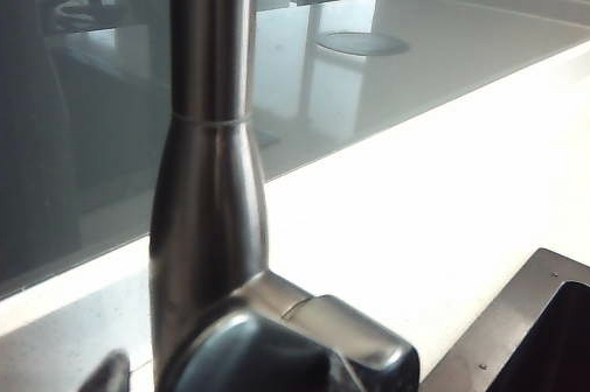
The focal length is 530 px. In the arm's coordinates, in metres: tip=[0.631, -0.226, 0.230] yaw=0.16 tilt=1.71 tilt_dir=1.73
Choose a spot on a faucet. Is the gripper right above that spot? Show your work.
Faucet: at (209, 113)
Where the gripper would land: (226, 372)
Offset right in the picture ~ -0.012 m
Offset up in the picture ~ 0.076 m
Picture right, in the arm's axes = (cos(yaw), sin(yaw)) = (cos(0.16), sin(0.16)) = (0.987, 0.159)
Picture up, in the arm's axes = (-sin(yaw), cos(yaw)) = (-0.159, 0.987)
Move = offset right * picture right + offset up * picture up = -0.012 * (0.987, 0.159) + 0.076 * (-0.159, 0.987) = (-0.024, 0.073) m
Target = tip + move = (0.631, -0.226) + (-0.024, 0.073) = (0.607, -0.153) m
Length of the move = sqrt((-0.024)**2 + 0.073**2) = 0.077 m
Lined up (within 0.02 m)? 0.077 >= 0.02, so no
